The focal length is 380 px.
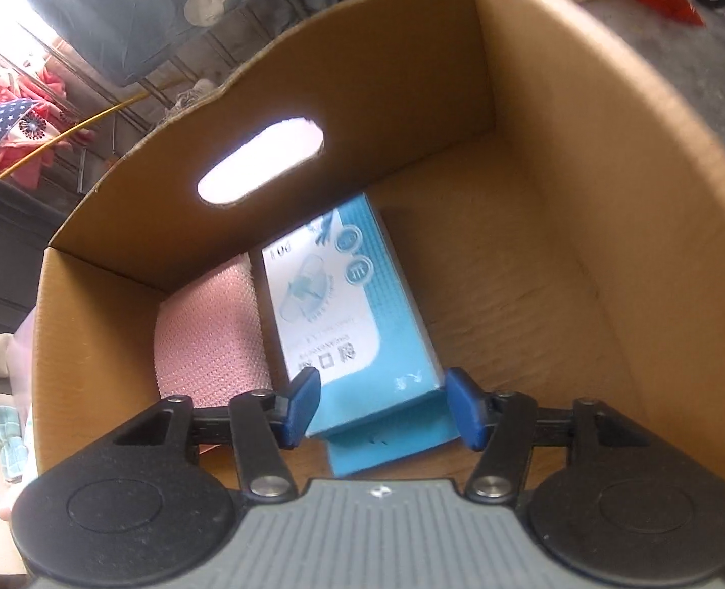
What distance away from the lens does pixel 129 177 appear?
0.543 ft

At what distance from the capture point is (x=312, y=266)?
174 millimetres

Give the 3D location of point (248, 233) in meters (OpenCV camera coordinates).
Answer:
(-0.075, -0.040, 0.236)

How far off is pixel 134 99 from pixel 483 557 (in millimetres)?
1441

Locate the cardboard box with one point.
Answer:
(602, 191)

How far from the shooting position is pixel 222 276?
0.719ft

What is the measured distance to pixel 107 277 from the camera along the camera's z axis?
0.219m

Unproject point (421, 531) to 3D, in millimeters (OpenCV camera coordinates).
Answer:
(8, 36, 48)

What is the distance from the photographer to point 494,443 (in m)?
0.070

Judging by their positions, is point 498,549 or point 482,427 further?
point 482,427

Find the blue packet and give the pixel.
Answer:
(345, 302)

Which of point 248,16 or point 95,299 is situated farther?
point 248,16

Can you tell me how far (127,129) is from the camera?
3.545 feet

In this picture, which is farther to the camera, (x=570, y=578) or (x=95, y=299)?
(x=95, y=299)

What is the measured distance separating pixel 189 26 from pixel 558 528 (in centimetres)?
121.5

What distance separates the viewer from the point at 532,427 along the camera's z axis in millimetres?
74

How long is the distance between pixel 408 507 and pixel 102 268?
255mm

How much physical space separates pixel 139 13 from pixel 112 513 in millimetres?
1180

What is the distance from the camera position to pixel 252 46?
1.009 metres
